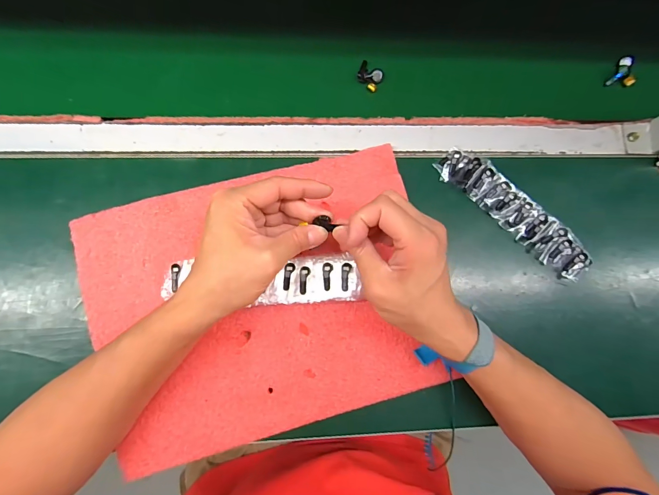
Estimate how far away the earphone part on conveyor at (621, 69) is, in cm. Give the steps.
Endpoints: (604, 82), (635, 82)
Actual span ~ 4.0 cm
Apparent span = 635 - 604 = 31 px
Focal length ~ 350 px
Distance = focal length * actual span / apparent span = 350 * 4.0 / 31 = 45.2 cm
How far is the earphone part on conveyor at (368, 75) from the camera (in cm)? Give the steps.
Endpoints: (358, 68), (382, 82)
Actual span ~ 3.3 cm
Apparent span = sqrt((382 - 358)**2 + (82 - 68)**2) = 28 px
Distance = focal length * actual span / apparent span = 350 * 3.3 / 28 = 41.2 cm
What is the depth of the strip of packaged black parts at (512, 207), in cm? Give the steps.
Endpoints: (446, 155), (585, 269)
Actual span ~ 20.6 cm
Apparent span = sqrt((585 - 446)**2 + (269 - 155)**2) = 180 px
Distance = focal length * actual span / apparent span = 350 * 20.6 / 180 = 40.1 cm
